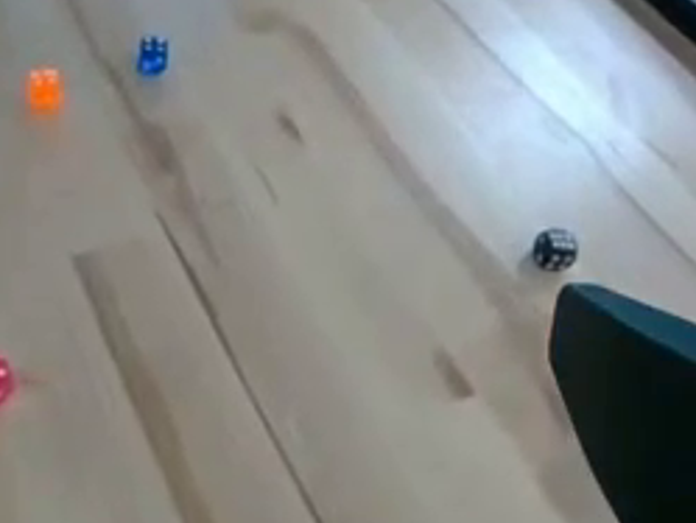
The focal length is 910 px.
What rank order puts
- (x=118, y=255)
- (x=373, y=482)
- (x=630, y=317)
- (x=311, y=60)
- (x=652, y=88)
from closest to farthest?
1. (x=630, y=317)
2. (x=373, y=482)
3. (x=118, y=255)
4. (x=311, y=60)
5. (x=652, y=88)

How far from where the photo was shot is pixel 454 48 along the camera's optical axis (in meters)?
0.520

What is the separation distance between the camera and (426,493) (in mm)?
350

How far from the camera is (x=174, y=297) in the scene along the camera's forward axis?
1.207ft

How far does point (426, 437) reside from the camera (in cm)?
36.5

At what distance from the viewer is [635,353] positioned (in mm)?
101

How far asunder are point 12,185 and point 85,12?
12.7cm

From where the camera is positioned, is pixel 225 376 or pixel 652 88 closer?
pixel 225 376

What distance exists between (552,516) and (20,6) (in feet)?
1.120

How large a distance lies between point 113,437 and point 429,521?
0.117 m

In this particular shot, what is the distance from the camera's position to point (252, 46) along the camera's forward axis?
0.477m

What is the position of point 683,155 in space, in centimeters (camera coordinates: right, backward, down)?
(17.0, -51.3, -5.7)

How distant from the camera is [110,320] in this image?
1.156 ft

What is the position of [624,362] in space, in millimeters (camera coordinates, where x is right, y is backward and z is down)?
(28, -103, 10)

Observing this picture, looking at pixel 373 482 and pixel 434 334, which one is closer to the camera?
pixel 373 482

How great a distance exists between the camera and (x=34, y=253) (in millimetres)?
360

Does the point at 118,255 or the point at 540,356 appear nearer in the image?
the point at 118,255

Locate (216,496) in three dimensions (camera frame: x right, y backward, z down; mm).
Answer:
(-47, -325, 82)

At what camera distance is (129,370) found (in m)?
0.343

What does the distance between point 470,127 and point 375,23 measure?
8.6 centimetres

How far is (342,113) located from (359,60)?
4.5 centimetres

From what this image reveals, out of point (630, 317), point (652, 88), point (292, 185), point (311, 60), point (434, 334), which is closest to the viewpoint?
point (630, 317)

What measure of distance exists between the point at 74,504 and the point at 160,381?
0.058 meters
